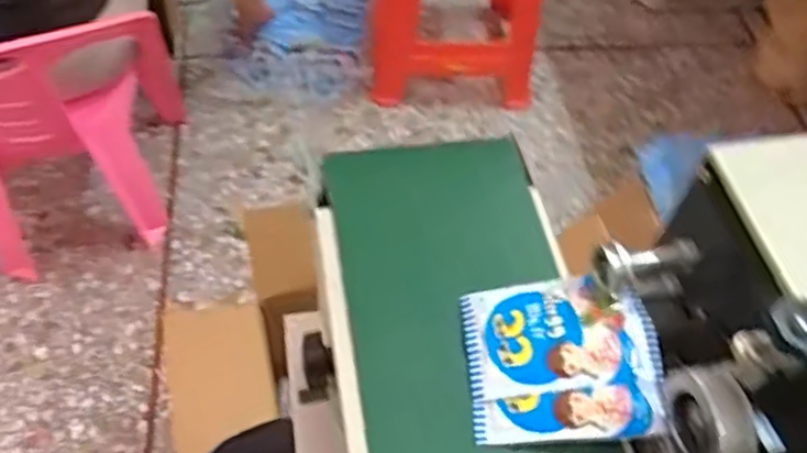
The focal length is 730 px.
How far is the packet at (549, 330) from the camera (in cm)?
41.1
